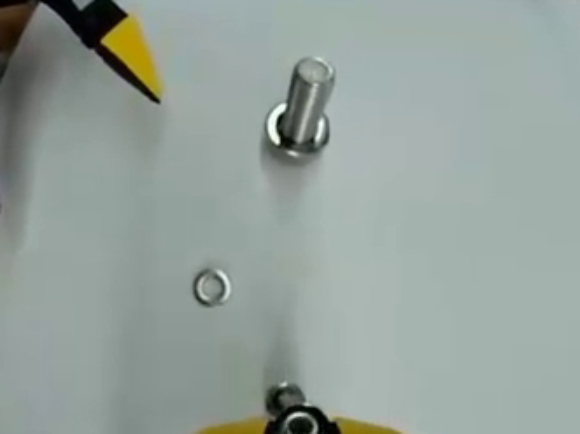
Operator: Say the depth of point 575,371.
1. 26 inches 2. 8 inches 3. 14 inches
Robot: 2
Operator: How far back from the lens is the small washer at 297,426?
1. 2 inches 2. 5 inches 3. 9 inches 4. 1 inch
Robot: 2
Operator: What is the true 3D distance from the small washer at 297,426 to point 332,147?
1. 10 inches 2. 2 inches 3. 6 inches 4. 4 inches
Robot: 3
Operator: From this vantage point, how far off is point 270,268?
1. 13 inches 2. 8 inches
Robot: 2
